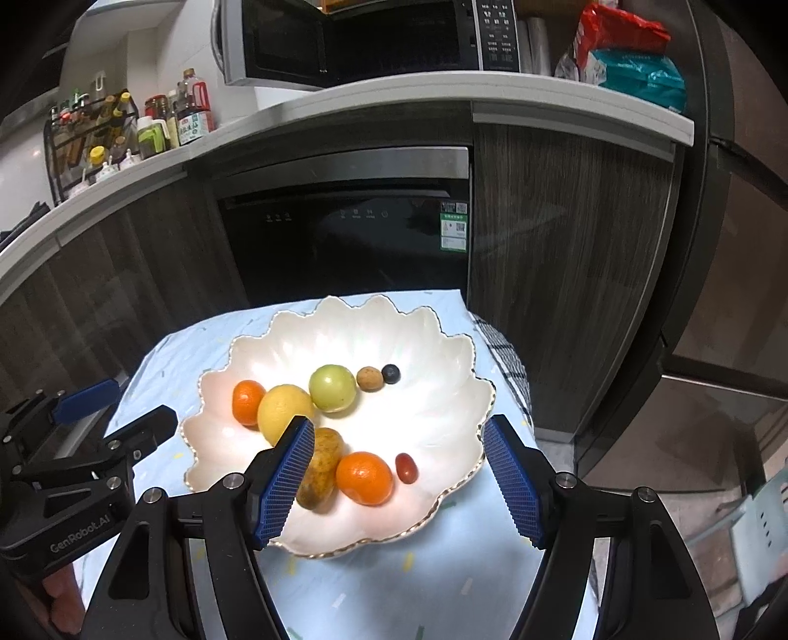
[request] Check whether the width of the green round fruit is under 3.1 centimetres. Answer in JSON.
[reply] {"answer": false}
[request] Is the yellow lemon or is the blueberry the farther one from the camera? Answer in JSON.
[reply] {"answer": "blueberry"}
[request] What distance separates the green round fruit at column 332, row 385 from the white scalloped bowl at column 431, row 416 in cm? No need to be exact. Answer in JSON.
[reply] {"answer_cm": 10}
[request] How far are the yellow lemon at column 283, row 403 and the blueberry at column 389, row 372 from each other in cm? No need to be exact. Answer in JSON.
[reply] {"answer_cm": 12}
